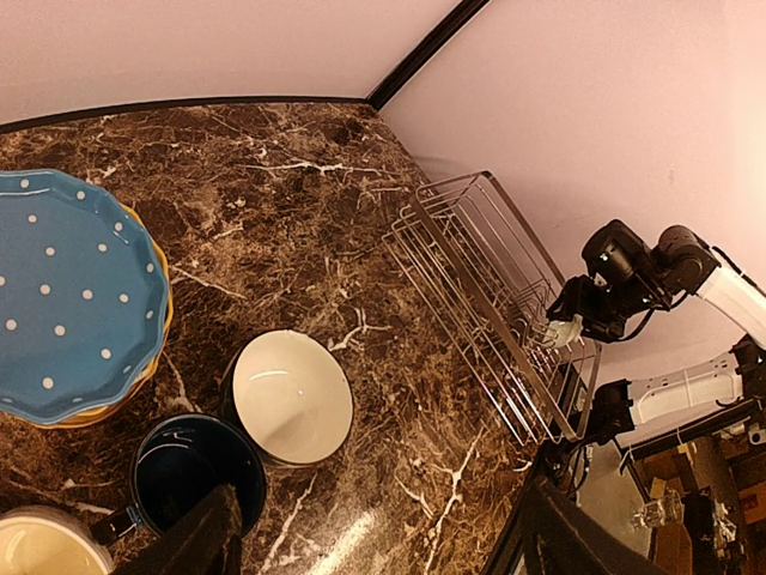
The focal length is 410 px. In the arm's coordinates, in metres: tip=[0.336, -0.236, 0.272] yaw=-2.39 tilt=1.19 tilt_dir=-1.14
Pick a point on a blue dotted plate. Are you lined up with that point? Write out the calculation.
Blue dotted plate: at (84, 284)
Going straight down, the gripper lands at: (171, 524)
Gap right in the image ≈ -0.114 m
Gap up in the image ≈ 0.141 m
Image right, in the arm's axes = (cos(yaw), sin(yaw)) = (cos(-2.39), sin(-2.39)) = (-0.731, -0.683)
Image up, in the arm's axes = (-sin(yaw), cos(yaw)) = (0.683, -0.731)
Move = gap right * image right + gap up * image up = -0.114 * (-0.731, -0.683) + 0.141 * (0.683, -0.731) = (0.180, -0.025) m
New position = tip + move = (0.336, -0.236) + (0.180, -0.025) = (0.516, -0.261) m
Distance to move = sqrt(0.180^2 + (-0.025)^2) = 0.182 m
Lined up (within 0.02 m)? 0.182 >= 0.02, so no
